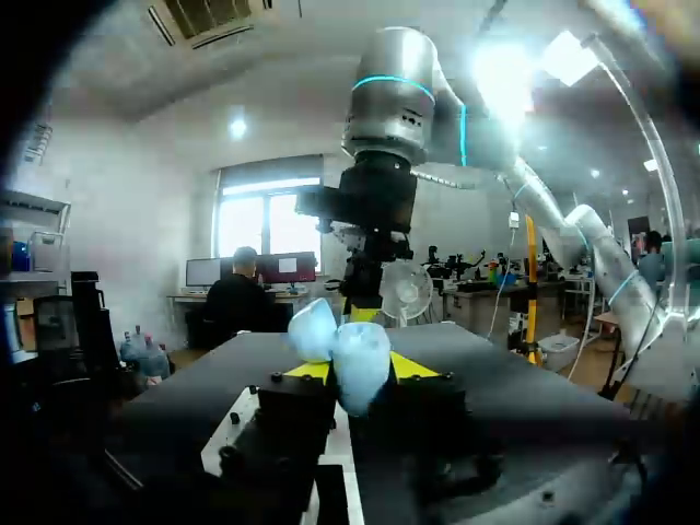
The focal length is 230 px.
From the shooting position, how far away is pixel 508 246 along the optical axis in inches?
107.60

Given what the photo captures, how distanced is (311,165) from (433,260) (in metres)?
1.977

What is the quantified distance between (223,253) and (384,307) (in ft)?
8.520

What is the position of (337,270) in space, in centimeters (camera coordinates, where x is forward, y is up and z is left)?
(277.2, -3.9, 27.3)

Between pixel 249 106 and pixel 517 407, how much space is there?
8.629 ft

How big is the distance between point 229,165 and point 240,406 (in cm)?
332.7

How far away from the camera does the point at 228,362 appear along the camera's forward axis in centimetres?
40.5

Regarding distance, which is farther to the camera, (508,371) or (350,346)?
(508,371)

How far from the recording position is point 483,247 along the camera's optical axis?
2737mm

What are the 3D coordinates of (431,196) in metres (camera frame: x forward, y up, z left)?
(2.738, 0.905, -0.908)

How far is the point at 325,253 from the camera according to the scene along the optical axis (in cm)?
278.6

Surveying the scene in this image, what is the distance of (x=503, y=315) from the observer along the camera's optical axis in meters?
1.479

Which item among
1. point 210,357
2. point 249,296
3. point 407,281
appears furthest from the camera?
point 249,296

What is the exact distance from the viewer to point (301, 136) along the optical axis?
2323 millimetres

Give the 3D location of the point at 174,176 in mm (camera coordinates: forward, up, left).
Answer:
(2073, 1172, 2393)

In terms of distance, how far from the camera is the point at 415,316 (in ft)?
3.916

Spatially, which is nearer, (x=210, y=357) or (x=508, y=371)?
(x=508, y=371)

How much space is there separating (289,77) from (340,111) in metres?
0.702

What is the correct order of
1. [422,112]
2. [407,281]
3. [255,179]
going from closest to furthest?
[422,112] < [407,281] < [255,179]

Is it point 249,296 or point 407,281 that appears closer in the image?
point 407,281

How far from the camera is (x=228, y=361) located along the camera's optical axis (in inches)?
16.24

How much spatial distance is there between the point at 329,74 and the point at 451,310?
2.231 metres

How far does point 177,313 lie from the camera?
2121 millimetres
